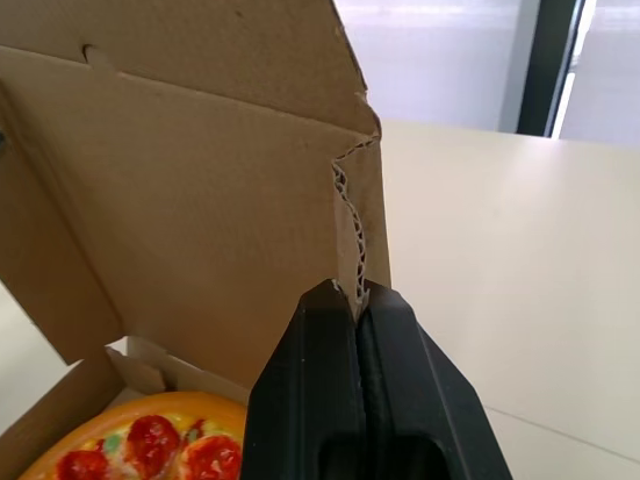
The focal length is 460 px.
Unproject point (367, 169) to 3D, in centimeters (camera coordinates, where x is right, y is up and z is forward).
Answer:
(0.9, 1.3, 8.6)

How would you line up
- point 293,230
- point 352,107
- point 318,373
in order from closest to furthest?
point 318,373, point 352,107, point 293,230

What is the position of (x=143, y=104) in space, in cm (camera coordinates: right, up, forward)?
(-5.2, 4.0, 13.3)

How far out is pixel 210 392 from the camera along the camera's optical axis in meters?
0.25

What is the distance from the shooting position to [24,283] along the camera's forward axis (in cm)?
21.5

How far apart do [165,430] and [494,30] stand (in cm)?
72.7

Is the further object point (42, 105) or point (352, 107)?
point (42, 105)

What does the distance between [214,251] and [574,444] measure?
0.23 m

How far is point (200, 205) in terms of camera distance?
149 millimetres

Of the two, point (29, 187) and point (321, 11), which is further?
point (29, 187)

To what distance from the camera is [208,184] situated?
0.14m

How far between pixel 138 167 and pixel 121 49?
1.71 inches

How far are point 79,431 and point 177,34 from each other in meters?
0.21

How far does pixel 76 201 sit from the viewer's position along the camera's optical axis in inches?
7.86

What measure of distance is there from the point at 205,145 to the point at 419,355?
0.09m

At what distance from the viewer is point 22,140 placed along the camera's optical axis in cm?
19.0

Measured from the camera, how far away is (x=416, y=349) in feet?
0.23

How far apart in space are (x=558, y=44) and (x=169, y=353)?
695 millimetres

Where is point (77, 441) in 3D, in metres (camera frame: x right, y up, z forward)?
(-0.125, -0.103, 0.227)

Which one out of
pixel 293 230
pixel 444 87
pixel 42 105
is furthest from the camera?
pixel 444 87

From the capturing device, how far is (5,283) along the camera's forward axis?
20.8 centimetres

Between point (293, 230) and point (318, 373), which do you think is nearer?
point (318, 373)

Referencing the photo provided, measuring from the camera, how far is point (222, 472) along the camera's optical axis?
214 mm
